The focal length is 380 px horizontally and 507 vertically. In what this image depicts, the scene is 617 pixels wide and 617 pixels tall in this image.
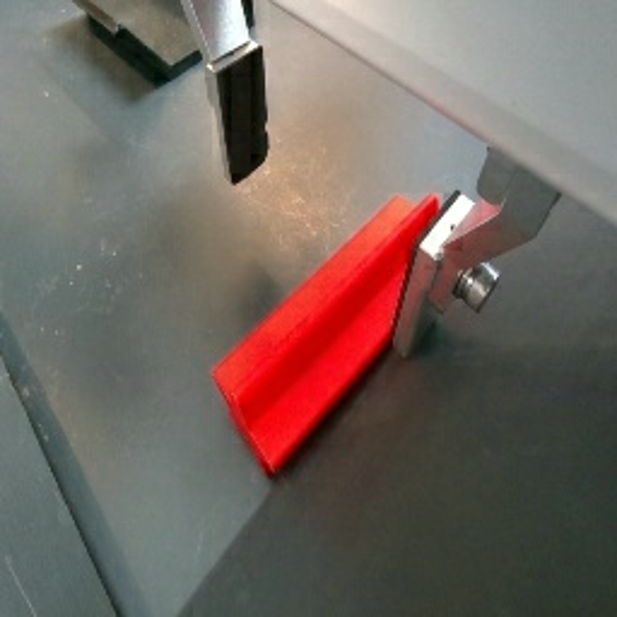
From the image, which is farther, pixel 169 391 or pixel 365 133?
pixel 365 133

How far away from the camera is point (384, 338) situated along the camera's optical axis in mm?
140

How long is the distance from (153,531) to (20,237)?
5.68 inches

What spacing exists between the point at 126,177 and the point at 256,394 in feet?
0.476

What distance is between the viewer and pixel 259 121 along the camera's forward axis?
16.7 centimetres

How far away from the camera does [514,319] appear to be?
104 mm

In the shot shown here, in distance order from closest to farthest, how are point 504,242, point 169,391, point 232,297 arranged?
point 504,242 < point 169,391 < point 232,297

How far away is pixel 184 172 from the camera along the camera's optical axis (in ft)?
0.699

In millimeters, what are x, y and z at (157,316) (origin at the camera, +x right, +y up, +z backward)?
(-65, -3, -169)

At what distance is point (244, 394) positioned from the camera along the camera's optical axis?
0.403ft

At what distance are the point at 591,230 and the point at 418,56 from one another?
0.078 metres

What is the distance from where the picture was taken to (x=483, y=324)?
0.370 ft

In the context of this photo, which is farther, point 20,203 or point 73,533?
point 20,203

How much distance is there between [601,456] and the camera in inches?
2.53

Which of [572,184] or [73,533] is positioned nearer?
[572,184]

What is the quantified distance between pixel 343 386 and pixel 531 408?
0.198ft

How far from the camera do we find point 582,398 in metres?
0.074

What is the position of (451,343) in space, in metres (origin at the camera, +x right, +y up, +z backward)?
(0.047, -0.008, -0.116)

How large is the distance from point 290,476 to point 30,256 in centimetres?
16.1

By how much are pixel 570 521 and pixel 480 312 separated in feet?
0.209

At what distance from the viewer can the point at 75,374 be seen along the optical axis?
0.157m

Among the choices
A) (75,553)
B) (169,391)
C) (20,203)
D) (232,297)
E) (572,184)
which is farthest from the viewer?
(20,203)

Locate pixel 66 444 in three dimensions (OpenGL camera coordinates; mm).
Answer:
(-91, -40, -144)
